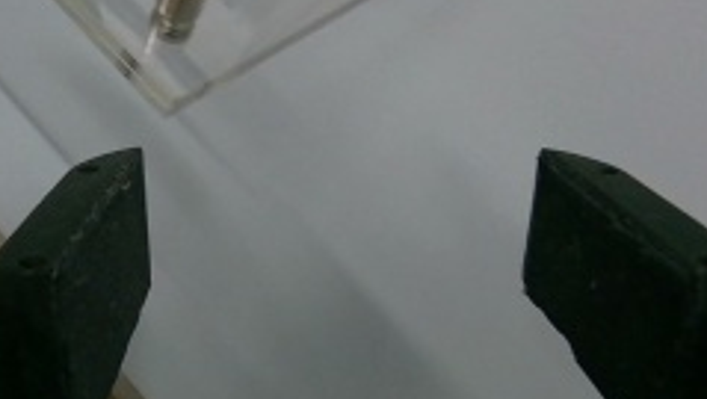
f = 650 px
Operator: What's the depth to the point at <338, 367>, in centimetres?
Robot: About 12.2 cm.
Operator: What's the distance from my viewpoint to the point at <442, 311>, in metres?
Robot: About 0.136 m.
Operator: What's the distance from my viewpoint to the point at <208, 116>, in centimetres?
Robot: About 13.3 cm.
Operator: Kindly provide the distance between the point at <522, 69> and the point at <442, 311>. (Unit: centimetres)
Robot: About 8.0 cm.
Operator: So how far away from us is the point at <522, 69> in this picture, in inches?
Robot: About 7.1 in.
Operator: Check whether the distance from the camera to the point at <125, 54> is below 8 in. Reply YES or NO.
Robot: YES.
